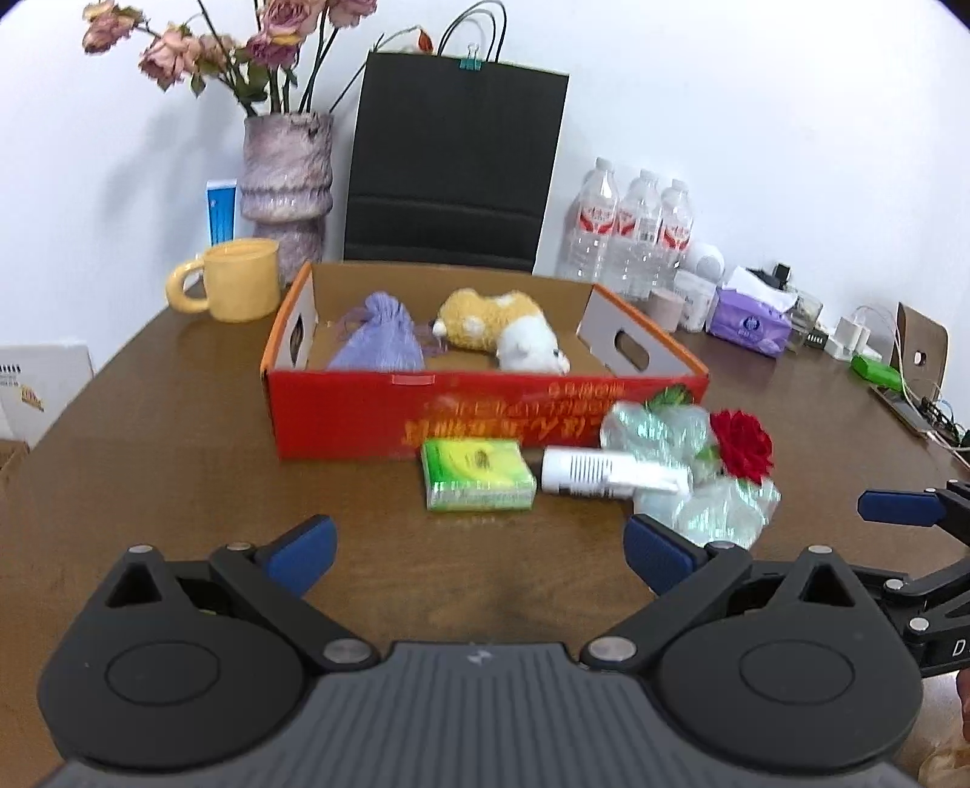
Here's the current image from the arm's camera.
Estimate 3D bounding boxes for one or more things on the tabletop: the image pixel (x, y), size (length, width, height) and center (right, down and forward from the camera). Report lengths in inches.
green square box: [461, 474], [2.6, 1.7, 0.8], [-0.2, 2.1, 11.2] in

